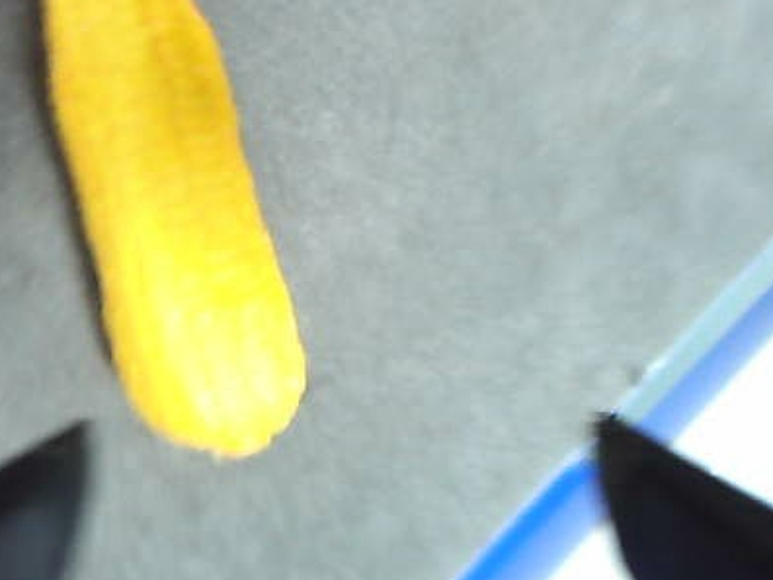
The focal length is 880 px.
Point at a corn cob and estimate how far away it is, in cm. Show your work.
Pixel: (166, 180)
Edge pixels: (75, 199), (245, 154)
Span in the image = √((245 − 75)² + (199 − 154)²) = 176 px
Real span ≈ 4.1 cm
Distance = focal length × real span / span in the image = 880 × 4.1 / 176 = 20.5 cm
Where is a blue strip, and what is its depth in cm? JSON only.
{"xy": [699, 385], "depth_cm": 33.6}
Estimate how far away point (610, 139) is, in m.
0.31
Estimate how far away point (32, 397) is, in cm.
22.1
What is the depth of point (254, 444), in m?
0.22
